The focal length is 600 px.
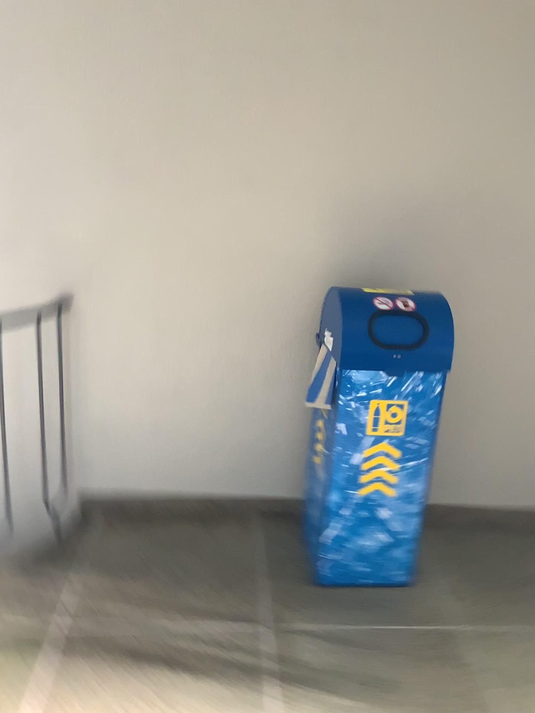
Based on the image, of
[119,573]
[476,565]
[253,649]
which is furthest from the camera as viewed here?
[476,565]

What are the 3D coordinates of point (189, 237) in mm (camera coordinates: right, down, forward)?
(-305, -453, 2295)

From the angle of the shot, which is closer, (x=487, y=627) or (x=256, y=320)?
(x=487, y=627)

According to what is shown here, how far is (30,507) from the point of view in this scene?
8.41 feet

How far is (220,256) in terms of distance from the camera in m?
2.33

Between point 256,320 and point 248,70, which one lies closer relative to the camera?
point 248,70

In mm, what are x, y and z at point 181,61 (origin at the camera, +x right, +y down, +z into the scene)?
(-311, -1040, 2115)

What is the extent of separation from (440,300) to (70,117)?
1467 mm

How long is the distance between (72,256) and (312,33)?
3.93ft

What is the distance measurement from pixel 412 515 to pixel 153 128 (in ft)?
5.52

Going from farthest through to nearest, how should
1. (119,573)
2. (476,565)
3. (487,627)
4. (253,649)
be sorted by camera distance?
(476,565) → (119,573) → (487,627) → (253,649)

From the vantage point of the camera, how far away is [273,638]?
1936mm

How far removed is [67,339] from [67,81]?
3.12ft

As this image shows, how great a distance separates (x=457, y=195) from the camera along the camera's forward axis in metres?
2.32

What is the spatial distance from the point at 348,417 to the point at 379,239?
772mm

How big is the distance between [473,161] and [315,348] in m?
0.94

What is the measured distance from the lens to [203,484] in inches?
103

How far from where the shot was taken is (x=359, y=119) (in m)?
2.21

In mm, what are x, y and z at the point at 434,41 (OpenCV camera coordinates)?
(599, -1129, 2152)

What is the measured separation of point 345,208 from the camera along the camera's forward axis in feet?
7.57

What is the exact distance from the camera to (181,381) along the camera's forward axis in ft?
8.07

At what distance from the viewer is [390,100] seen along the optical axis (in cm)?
220
